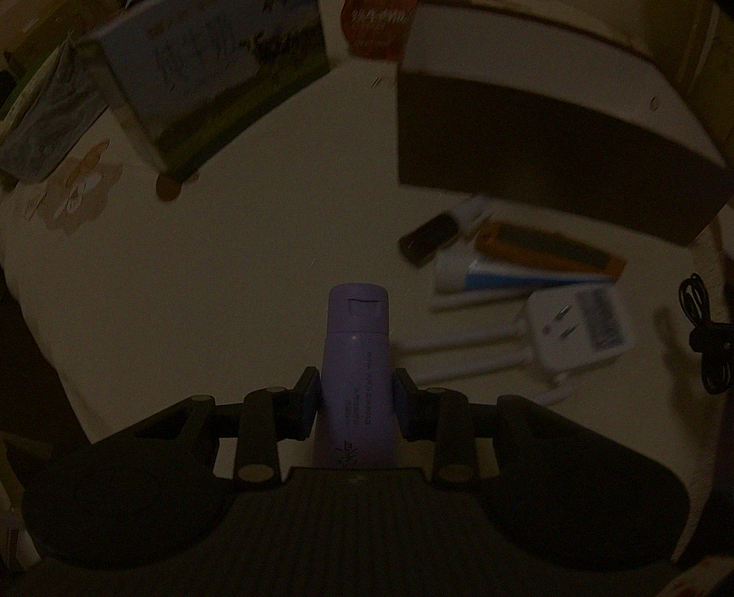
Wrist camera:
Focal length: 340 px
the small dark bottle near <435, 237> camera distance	25.6 centimetres
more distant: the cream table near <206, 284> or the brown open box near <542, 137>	The cream table
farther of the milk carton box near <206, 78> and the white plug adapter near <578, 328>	The milk carton box
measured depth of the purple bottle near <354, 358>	13.9 centimetres
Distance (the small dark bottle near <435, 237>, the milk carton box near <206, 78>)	29.0 centimetres
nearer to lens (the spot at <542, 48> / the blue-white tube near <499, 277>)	The blue-white tube near <499, 277>
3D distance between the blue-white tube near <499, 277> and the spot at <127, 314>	32.3 centimetres
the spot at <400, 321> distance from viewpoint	24.8 centimetres
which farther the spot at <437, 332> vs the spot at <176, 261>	The spot at <176, 261>
